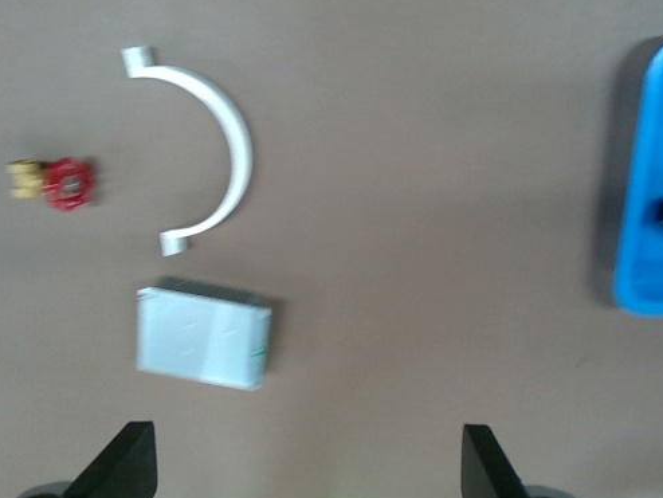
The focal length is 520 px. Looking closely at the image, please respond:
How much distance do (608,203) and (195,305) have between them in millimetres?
425

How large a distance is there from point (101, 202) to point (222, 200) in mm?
127

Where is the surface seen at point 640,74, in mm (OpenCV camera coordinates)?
(280, -158, 463)

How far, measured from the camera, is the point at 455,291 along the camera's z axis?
549 mm

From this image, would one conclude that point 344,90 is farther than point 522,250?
No

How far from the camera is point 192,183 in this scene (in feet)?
1.73

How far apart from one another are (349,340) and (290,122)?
0.795 ft

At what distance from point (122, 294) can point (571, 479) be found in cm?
57.5

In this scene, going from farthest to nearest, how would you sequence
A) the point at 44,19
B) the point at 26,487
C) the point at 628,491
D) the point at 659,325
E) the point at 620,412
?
the point at 26,487 > the point at 628,491 > the point at 620,412 > the point at 659,325 > the point at 44,19

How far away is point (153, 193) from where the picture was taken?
1.750 feet

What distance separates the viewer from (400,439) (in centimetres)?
61.9

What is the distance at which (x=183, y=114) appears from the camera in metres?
0.50

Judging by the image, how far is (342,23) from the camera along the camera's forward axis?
466mm

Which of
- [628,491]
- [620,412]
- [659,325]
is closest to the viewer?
[659,325]

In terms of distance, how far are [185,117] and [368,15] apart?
0.20 metres

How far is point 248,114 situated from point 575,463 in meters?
0.55

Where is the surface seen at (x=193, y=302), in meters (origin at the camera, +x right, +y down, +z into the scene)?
(-0.140, 0.055, 0.530)

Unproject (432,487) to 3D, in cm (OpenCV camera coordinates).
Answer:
(12.6, 29.8, 64.0)

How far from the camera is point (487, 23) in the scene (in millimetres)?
458

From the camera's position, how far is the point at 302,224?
0.53 m

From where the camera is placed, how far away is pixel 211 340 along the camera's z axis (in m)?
0.54

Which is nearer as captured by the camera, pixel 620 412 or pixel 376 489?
pixel 620 412
